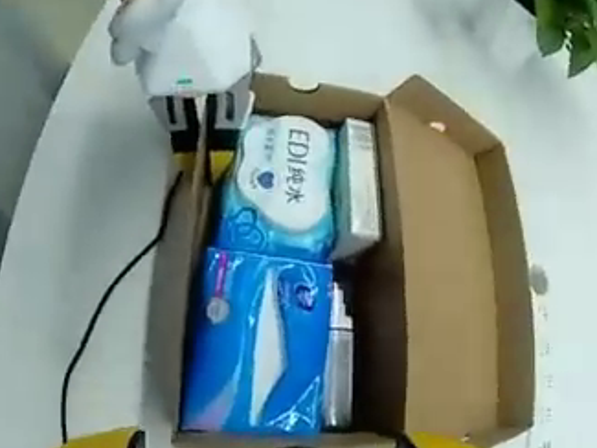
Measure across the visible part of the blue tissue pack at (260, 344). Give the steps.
True size ≈ 9.5 cm
Edges: (191, 338), (325, 351)
Apparent size = sqrt((325 - 191)^2 + (351 - 338)^2) = 135 px
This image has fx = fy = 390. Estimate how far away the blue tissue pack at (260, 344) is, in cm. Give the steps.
Depth = focal length * true size / apparent size = 390 * 9.5 / 135 = 27.4 cm
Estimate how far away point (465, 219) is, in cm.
33.2
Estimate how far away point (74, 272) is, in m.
0.311
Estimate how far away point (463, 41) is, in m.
0.529
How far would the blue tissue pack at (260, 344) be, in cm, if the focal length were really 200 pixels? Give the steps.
Depth = focal length * true size / apparent size = 200 * 9.5 / 135 = 14.1 cm
